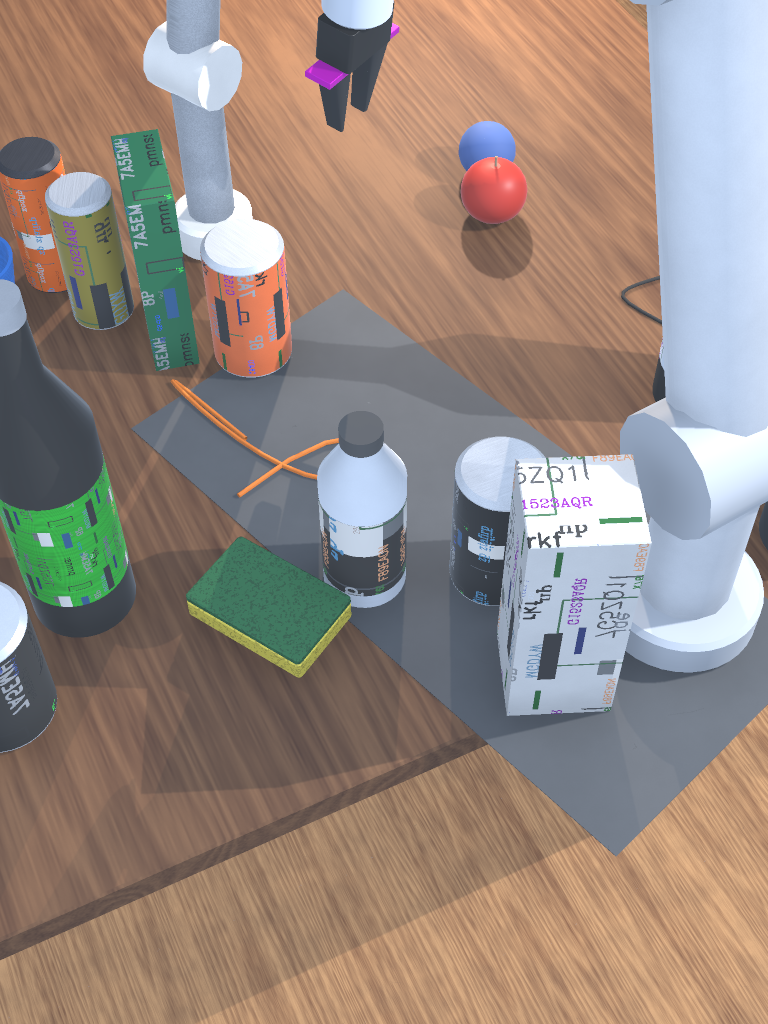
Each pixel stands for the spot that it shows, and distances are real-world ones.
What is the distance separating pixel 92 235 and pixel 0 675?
0.403m

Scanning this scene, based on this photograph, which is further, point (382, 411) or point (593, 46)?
point (593, 46)

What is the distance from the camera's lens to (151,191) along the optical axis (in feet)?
3.455

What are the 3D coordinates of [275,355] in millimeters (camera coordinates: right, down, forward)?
(-90, -130, 1160)

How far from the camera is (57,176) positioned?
1152 mm

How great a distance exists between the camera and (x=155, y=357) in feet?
3.831

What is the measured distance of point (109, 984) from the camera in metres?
1.577

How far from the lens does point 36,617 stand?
1.029m

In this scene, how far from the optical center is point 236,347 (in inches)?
45.02

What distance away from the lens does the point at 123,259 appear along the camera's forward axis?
46.28 inches

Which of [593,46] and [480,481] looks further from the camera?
[593,46]

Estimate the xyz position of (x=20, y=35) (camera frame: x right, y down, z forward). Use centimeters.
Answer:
(-38.5, -50.5, 148.3)

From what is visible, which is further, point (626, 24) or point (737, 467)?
point (626, 24)

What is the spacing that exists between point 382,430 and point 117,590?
23.4cm

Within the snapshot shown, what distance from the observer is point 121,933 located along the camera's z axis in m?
1.614

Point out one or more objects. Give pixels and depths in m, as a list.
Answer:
- bottle [363,513]: 0.942 m

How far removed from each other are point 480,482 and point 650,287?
38.5cm

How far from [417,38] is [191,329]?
0.514m
